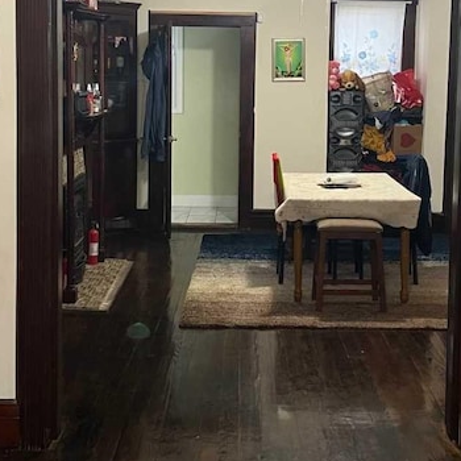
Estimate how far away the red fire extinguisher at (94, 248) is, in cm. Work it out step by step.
Endpoints: (94, 224), (93, 266)
Actual size ≈ 31.3 cm
Size in the image = √((94 − 93)² + (266 − 224)²) = 42 px
Focal length ≈ 770 px
Distance = focal length × actual size / size in the image = 770 × 31.3 / 42 = 573.8 cm
